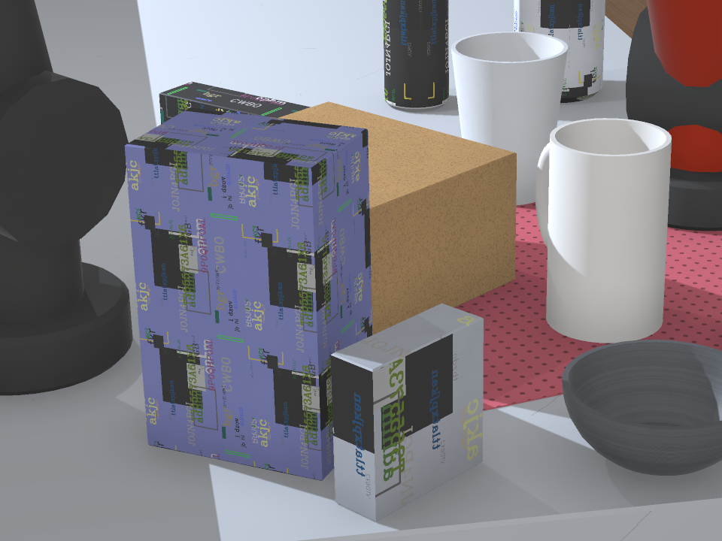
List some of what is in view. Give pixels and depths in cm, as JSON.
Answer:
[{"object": "box", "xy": [248, 282], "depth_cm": 84.9}, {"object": "cup", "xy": [511, 95], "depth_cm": 118.5}]

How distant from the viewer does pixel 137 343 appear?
1.030m

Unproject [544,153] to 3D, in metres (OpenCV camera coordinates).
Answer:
(0.111, -0.071, 1.058)

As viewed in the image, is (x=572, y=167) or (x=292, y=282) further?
(x=572, y=167)

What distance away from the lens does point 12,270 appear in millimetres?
965

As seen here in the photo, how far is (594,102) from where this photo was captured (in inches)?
56.88

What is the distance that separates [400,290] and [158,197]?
0.705ft

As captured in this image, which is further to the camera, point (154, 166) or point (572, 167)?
point (572, 167)

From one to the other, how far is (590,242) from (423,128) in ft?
0.558

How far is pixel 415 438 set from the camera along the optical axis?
33.18 inches

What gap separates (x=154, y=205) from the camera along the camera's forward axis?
0.855 metres

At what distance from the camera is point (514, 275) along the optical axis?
110.1 cm

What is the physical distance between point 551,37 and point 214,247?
0.457m

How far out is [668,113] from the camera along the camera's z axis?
1.164 metres

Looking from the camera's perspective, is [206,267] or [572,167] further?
[572,167]

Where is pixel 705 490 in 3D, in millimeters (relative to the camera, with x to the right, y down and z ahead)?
(169, 108, 859)

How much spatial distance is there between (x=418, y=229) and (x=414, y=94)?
1.371 feet

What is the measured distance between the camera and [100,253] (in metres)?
1.162
